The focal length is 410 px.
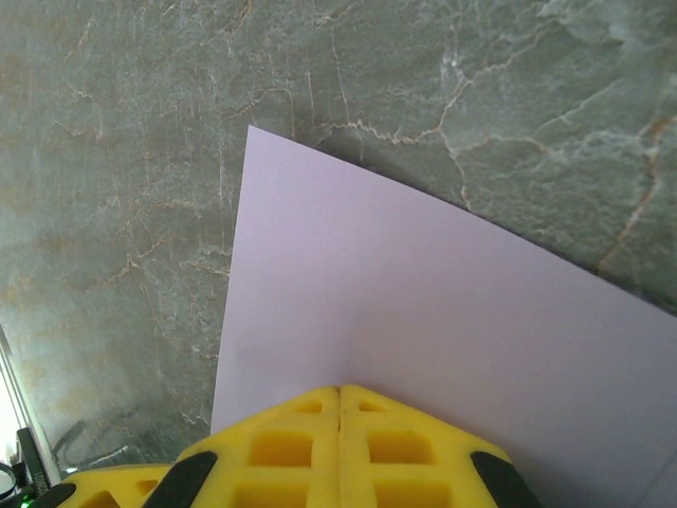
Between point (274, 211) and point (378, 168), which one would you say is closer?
point (378, 168)

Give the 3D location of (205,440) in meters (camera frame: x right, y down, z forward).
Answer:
(-0.023, 0.032, 0.068)

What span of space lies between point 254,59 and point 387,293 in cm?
7.3

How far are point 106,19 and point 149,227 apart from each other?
0.100 metres

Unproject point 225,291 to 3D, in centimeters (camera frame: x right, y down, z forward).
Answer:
(-3.7, 1.3, 13.0)

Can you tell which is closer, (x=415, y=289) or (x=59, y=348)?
(x=415, y=289)

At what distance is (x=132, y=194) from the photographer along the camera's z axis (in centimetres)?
17.9

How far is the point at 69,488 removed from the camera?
0.132 metres

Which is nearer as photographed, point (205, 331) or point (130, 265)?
point (205, 331)

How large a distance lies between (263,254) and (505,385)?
0.226ft

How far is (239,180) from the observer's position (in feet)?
0.394

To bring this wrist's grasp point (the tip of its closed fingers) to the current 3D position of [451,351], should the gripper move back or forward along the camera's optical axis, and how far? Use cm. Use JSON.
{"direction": "back", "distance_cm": 1.7}

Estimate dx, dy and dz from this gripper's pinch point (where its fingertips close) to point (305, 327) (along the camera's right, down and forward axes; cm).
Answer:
(-1.0, -1.6, 1.1)

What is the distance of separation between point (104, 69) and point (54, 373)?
250 mm

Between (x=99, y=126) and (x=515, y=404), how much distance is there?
0.217 m

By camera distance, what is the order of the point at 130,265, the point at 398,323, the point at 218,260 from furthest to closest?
1. the point at 130,265
2. the point at 218,260
3. the point at 398,323

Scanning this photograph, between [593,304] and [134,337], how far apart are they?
19.0 cm

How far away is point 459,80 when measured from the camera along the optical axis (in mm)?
71

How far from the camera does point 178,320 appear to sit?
0.156 meters

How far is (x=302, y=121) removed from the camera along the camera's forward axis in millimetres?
100

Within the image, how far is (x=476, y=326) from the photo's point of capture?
0.238 feet

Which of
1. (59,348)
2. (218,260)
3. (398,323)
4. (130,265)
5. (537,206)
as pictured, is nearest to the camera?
(537,206)

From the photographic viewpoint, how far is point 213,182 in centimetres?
13.1

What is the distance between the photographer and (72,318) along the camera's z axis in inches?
10.54

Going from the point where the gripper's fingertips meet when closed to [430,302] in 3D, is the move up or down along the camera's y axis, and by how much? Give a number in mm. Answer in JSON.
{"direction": "up", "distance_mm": 25}

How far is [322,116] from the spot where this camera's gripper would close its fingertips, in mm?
66

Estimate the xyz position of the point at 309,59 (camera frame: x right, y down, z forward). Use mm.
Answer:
(-8, -45, 96)
